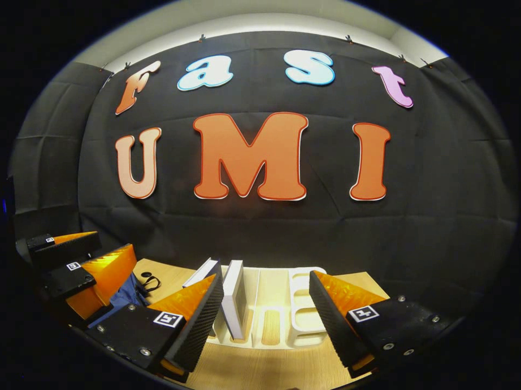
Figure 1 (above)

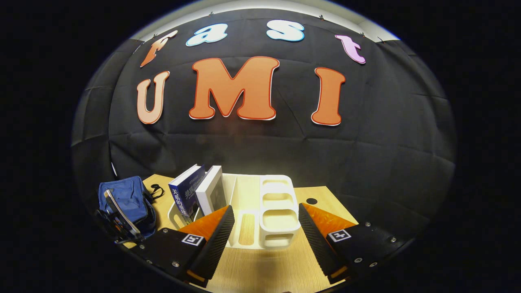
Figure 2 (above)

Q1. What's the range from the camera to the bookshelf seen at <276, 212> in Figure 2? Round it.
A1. 30 cm

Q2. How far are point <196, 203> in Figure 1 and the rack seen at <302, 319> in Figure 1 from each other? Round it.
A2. 50 cm

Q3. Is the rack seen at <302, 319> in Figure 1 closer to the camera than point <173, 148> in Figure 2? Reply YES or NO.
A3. YES

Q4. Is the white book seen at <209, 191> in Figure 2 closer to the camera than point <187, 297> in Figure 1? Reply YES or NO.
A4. NO

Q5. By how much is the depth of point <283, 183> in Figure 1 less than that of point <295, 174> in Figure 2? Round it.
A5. 9 cm

